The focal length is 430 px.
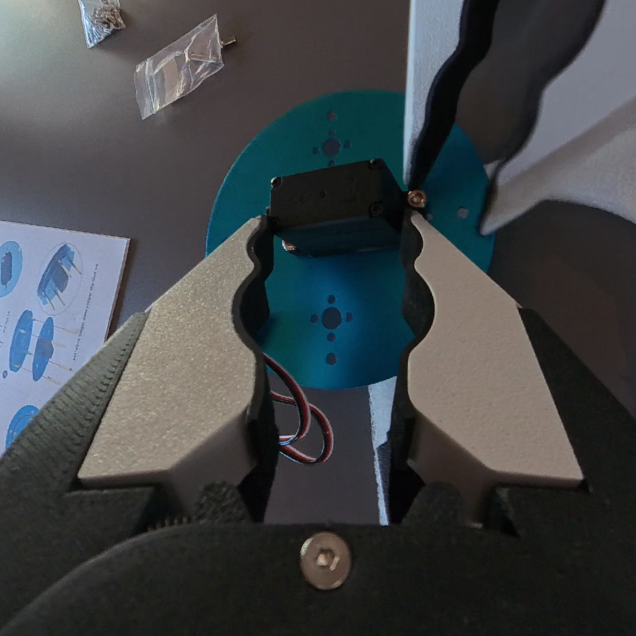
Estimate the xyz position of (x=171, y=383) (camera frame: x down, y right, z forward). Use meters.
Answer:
(0.011, -0.026, 0.081)

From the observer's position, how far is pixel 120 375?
83 mm

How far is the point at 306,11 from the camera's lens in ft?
0.663

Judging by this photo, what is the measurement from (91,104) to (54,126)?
0.135 ft

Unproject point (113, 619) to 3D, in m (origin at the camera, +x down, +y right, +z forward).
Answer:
(0.031, -0.021, 0.052)

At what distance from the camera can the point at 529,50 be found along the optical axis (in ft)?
0.493

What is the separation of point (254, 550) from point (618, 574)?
0.044m

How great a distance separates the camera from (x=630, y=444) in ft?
0.221

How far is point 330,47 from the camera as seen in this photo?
0.194 m

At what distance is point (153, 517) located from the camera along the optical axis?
0.067 metres

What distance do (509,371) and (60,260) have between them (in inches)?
11.45

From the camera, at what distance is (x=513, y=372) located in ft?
0.258

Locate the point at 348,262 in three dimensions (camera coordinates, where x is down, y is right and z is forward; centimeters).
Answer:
(-2.3, 1.2, 16.1)

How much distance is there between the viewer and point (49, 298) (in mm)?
286

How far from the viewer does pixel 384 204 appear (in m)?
0.127
